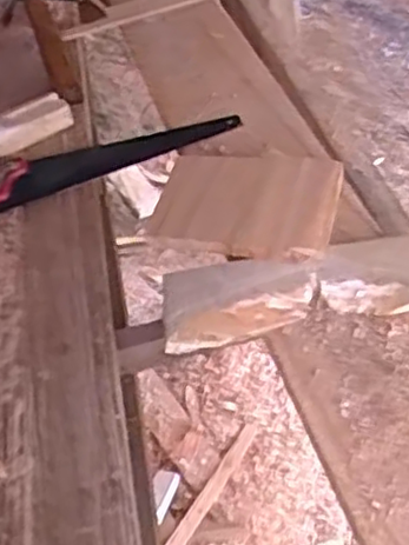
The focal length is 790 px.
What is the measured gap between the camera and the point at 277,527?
138.8cm

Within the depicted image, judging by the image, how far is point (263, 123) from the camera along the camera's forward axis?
1.026m

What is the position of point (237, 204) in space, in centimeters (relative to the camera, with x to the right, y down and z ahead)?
(3.6, -7.5, 85.7)

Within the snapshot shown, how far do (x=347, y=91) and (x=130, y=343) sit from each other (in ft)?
6.755

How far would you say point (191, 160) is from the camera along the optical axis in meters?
0.928

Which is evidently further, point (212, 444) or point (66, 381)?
point (212, 444)

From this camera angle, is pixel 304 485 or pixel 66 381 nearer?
pixel 66 381

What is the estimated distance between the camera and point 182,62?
3.717 ft

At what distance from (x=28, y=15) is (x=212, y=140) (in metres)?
0.436

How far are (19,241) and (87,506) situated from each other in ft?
1.133

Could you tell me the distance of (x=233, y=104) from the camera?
1062mm

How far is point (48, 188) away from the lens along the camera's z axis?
997mm

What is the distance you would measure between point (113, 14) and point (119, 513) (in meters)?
0.848

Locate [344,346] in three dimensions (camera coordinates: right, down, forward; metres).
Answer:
(0.134, 0.070, 0.754)

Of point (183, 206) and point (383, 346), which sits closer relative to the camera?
point (383, 346)

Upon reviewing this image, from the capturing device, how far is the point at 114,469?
2.333ft

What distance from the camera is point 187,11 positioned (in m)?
1.207

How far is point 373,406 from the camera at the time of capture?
27.85 inches

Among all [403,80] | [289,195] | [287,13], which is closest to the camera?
[289,195]

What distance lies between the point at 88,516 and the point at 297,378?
21.9cm

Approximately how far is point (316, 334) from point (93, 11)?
2.780ft

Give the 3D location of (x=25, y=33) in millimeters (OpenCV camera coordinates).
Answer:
(-283, -379, 1236)

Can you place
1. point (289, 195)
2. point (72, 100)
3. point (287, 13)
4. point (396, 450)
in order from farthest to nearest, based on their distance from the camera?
point (287, 13), point (72, 100), point (289, 195), point (396, 450)
